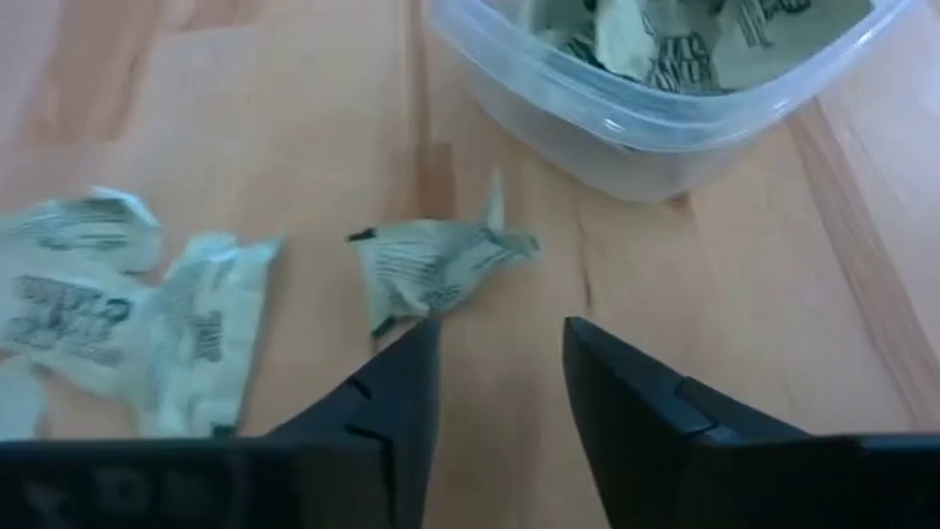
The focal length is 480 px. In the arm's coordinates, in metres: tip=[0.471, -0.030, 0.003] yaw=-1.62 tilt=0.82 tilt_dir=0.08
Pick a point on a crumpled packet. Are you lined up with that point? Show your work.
Crumpled packet: at (434, 265)
Spot straight below the gripper: (514, 354)
Error right in the image ≈ -0.018 m
Error up in the image ≈ 0.020 m
Image right, in the arm's axes = (cos(yaw), sin(yaw)) = (cos(-1.62), sin(-1.62)) = (-0.049, -0.999)
Image up, in the arm's axes = (-sin(yaw), cos(yaw)) = (0.999, -0.049)
Move = error right × image right + error up × image up = -0.018 × (-0.049, -0.999) + 0.020 × (0.999, -0.049) = (0.021, 0.017) m
Goal = tip + move = (0.471, -0.030) + (0.021, 0.017) = (0.492, -0.013) m
Distance to move = √(0.021² + 0.017²) = 0.027 m
Lined up (within 0.02 m)? 0.027 ≥ 0.02, so no
